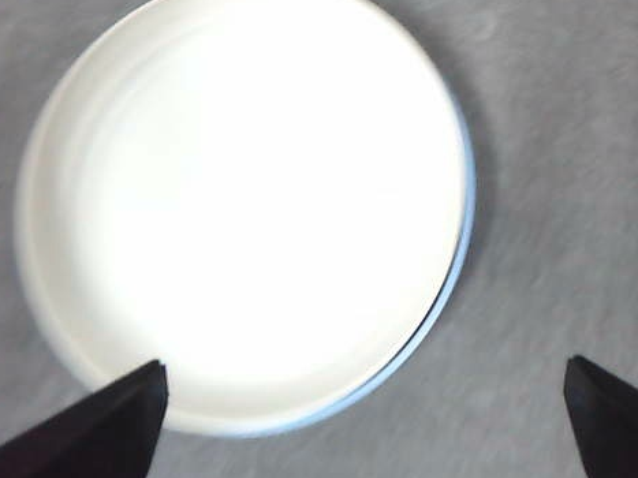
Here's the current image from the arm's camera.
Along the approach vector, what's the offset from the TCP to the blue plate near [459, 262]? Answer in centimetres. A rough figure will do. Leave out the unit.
14
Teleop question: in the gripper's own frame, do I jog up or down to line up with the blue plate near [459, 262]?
down
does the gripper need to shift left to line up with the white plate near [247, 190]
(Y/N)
Y
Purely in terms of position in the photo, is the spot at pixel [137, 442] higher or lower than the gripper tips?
lower
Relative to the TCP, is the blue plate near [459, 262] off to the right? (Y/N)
Y
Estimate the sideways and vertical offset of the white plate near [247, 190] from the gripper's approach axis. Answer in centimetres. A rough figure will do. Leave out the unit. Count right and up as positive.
[-6, -2]
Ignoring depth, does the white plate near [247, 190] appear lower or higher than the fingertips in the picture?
higher
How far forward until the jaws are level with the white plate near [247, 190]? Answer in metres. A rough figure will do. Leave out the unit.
0.19
